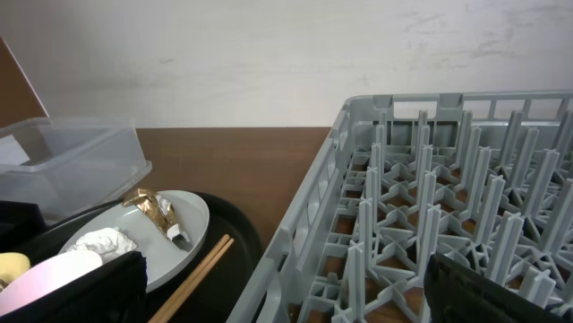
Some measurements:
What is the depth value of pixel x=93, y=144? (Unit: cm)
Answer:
~44.9cm.
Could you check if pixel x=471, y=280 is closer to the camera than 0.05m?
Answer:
No.
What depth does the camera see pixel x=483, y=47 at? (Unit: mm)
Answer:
~489mm.
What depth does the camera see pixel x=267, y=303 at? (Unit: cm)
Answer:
~18.6cm.
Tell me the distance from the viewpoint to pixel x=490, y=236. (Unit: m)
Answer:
~0.279m.
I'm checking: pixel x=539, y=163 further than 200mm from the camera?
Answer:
Yes.
